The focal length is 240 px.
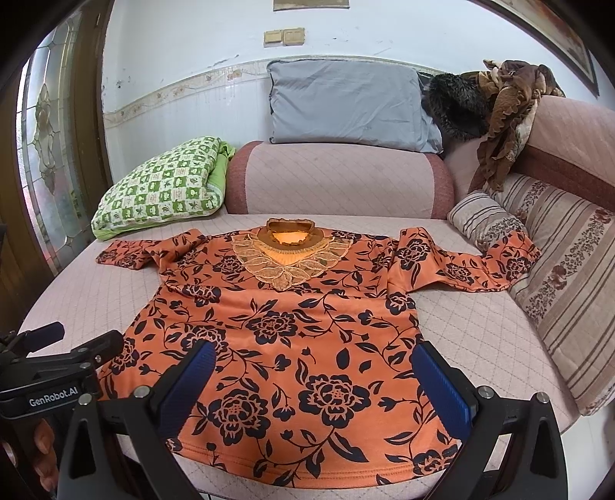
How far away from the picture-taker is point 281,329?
1.137 ft

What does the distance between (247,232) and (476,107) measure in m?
0.932

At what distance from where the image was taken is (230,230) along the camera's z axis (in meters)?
0.673

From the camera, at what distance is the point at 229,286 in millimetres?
437

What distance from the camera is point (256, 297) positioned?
0.391 metres

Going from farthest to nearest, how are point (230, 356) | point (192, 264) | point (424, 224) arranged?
point (424, 224) → point (192, 264) → point (230, 356)

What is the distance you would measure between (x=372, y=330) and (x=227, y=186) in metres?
0.726

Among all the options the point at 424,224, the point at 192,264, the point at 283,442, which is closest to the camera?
the point at 283,442

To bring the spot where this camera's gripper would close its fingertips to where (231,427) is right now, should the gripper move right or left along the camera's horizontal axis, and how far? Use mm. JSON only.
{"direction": "left", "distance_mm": 89}

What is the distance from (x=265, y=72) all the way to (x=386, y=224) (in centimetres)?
81.9

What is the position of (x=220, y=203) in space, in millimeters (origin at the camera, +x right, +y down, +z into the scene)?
(-302, -216, 757)

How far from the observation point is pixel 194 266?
1.604 ft

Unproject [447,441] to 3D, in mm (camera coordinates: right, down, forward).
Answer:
(163, 205, 182)

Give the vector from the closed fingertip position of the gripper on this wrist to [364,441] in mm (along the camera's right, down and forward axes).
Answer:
(61, 156, 72)

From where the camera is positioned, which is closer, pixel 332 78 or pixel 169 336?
pixel 169 336

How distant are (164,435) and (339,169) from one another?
78.2 cm

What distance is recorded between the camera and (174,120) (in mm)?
857

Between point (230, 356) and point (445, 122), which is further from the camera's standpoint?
point (445, 122)

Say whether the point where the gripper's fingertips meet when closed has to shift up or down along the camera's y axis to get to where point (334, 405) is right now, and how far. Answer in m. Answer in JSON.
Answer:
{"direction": "down", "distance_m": 0.129}

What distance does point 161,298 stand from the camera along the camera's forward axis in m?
0.386

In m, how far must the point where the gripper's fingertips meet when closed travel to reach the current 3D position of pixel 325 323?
0.233

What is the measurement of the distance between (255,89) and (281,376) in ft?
3.465

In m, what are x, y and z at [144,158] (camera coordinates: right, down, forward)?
(-0.883, -0.577, 0.946)

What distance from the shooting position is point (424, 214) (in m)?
0.741

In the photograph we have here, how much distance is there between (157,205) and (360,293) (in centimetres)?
69.8

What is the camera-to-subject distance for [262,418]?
22.8cm

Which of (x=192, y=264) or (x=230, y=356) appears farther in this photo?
(x=192, y=264)
